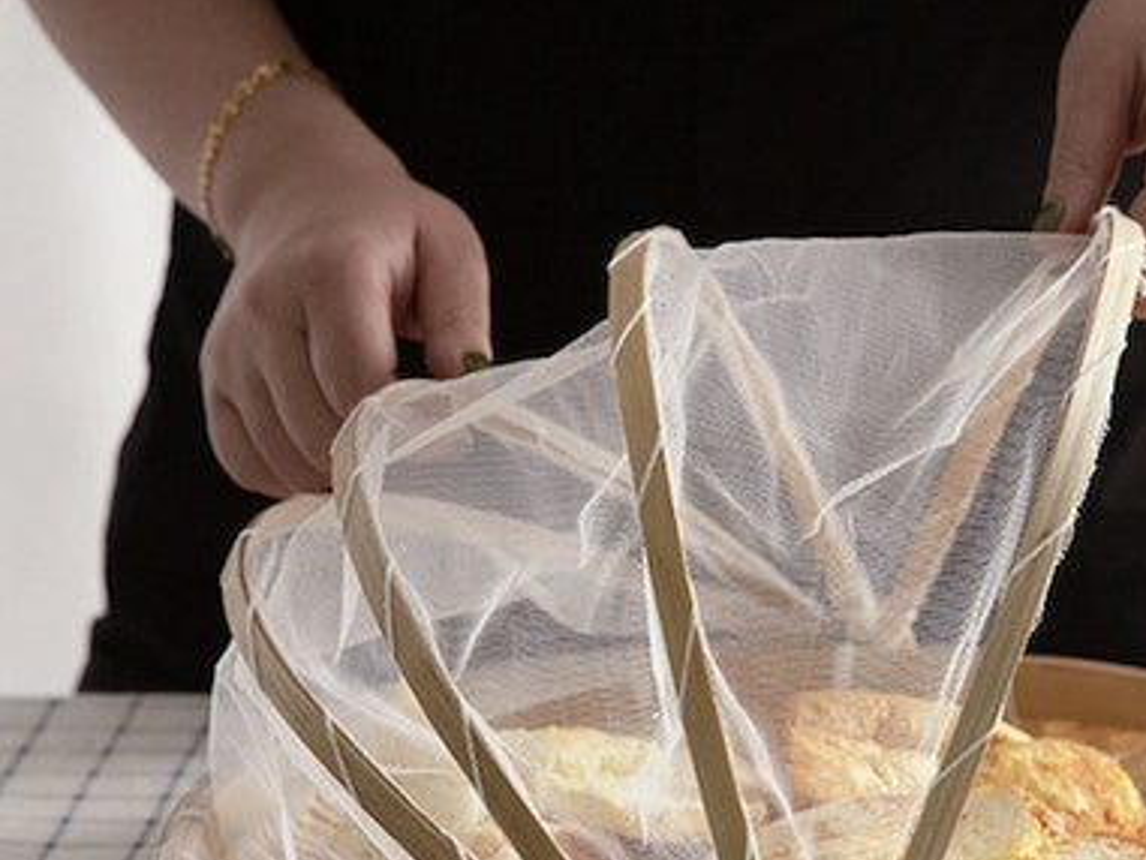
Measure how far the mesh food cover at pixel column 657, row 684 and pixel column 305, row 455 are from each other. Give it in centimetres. 19 cm
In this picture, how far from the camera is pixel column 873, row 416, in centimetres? 120 cm
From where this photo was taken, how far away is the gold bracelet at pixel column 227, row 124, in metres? 1.37 m
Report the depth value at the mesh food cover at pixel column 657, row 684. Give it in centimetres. 114 cm
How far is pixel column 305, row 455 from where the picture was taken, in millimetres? 1270 mm
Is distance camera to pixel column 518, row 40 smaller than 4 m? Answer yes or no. yes
